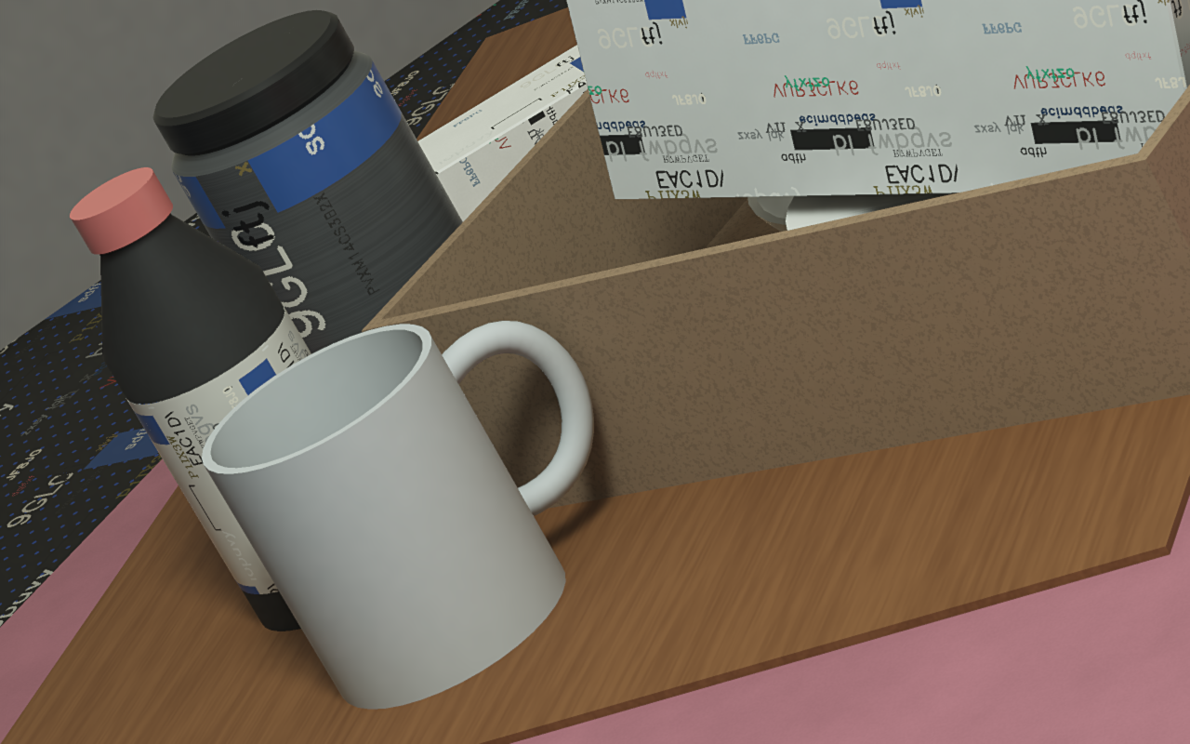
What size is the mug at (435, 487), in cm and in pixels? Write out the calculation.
Actual span ≈ 11.5 cm
Edges: (275, 584), (589, 396)
Span in the image = √((589 - 275)² + (584 - 396)²) = 366 px
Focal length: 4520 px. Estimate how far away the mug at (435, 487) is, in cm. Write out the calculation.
Distance from the camera = focal length × actual span / span in the image = 4520 × 11.5 / 366 = 142.0 cm
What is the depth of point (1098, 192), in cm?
126.1
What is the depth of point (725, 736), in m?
1.247
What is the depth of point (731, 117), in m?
1.402
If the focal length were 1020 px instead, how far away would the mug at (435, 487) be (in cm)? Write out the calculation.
Distance from the camera = focal length × actual span / span in the image = 1020 × 11.5 / 366 = 32.0 cm
